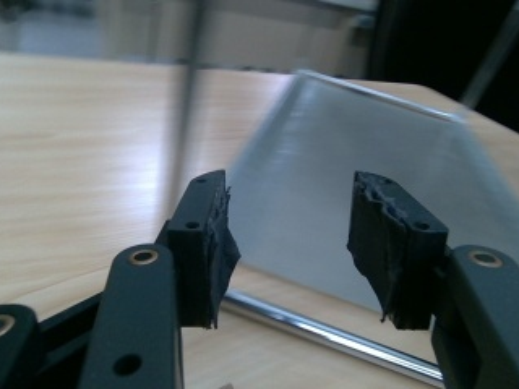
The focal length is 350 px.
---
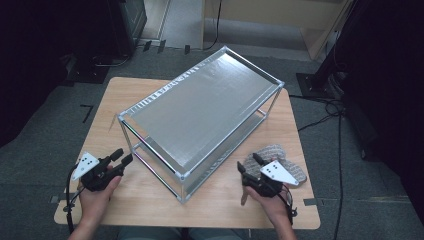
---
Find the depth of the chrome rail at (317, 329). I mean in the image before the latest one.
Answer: 18.4 centimetres
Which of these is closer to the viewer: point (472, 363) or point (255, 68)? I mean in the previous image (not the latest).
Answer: point (472, 363)
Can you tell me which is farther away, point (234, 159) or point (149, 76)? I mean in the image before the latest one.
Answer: point (149, 76)
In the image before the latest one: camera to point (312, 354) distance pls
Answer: 17.2 centimetres
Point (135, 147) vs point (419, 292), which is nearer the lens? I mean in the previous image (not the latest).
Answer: point (419, 292)
